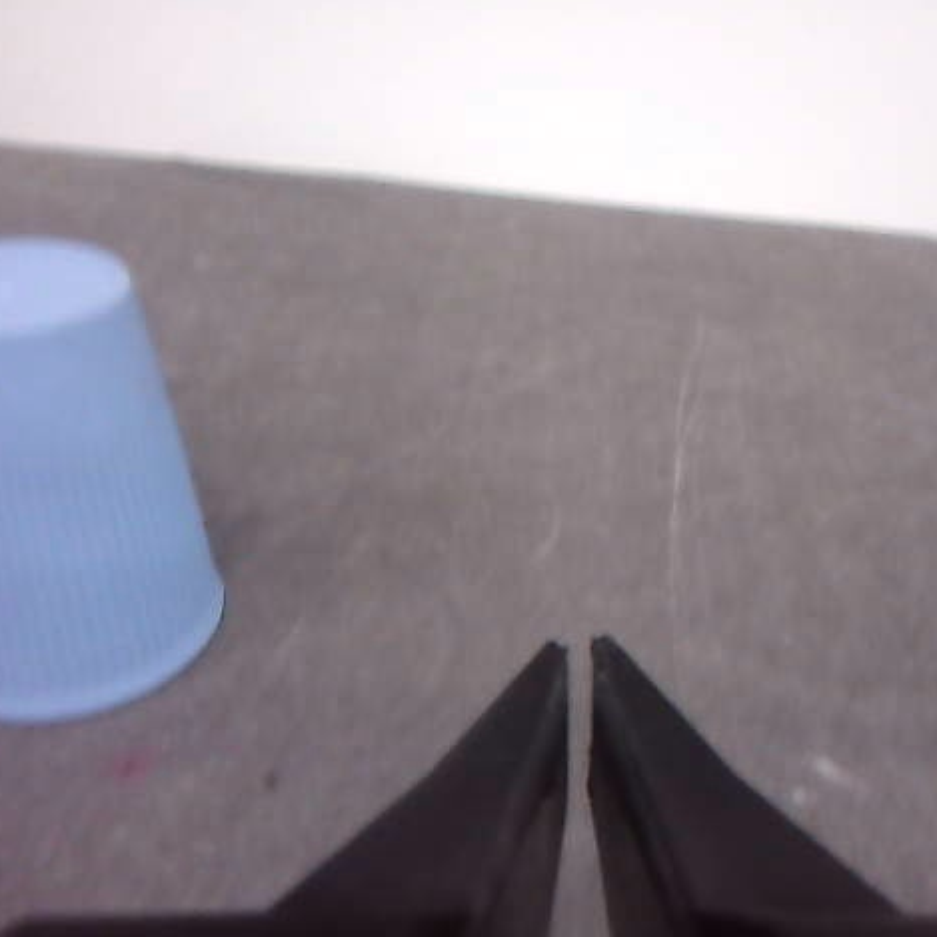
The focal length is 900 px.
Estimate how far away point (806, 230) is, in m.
0.71
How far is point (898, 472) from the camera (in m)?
0.41
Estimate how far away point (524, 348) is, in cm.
47.3
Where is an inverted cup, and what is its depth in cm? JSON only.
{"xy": [48, 478], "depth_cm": 22.0}
